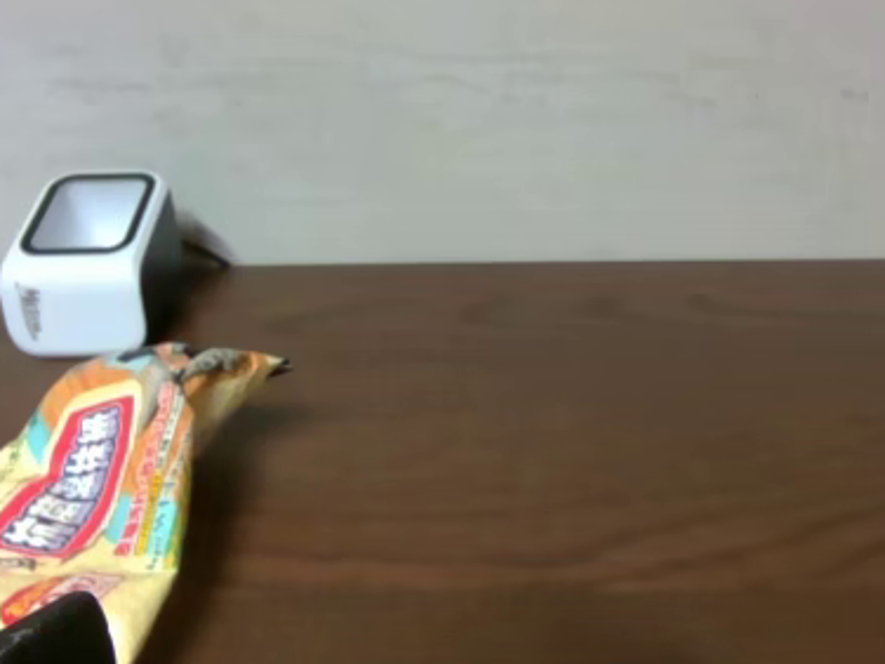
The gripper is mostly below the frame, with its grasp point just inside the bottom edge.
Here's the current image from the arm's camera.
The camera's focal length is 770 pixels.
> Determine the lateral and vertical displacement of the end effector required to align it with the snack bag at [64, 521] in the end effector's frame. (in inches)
6.7 inches to the left, 4.3 inches down.
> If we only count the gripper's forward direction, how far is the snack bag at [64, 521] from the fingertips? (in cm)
18.1 centimeters.
